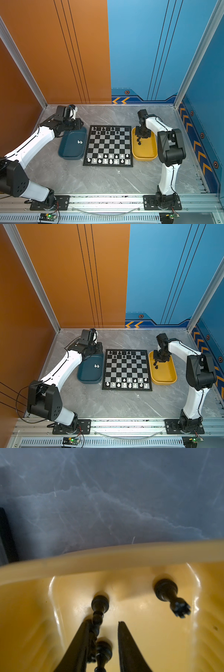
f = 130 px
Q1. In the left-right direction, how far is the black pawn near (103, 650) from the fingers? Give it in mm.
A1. right: 2

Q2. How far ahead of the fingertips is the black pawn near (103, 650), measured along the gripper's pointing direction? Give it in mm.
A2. 7

